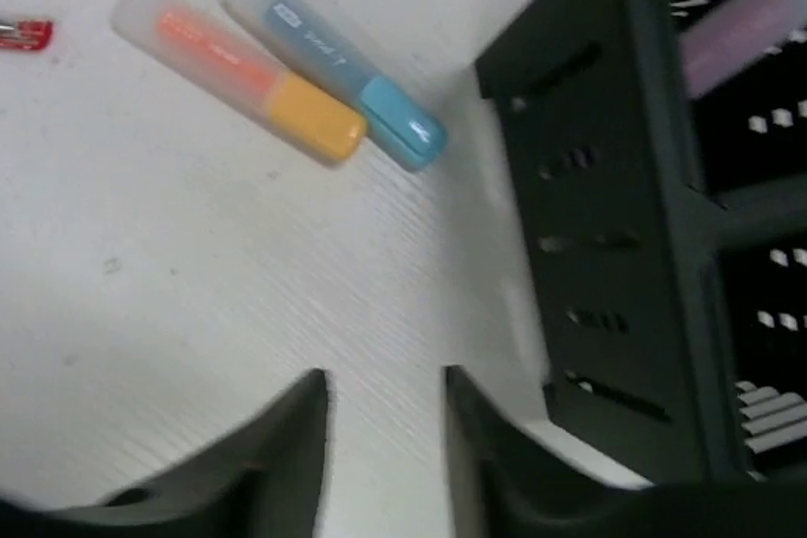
### Between the black two-compartment organizer at (708, 235) and the image centre, which has the smaller pixel x-coordinate, the centre or the object? Answer in JSON.
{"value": "the centre"}

### Which side edge of the image, left or right, would the black two-compartment organizer at (708, 235) reach if pushed sideways along the longest route out? Answer in JSON.
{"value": "left"}

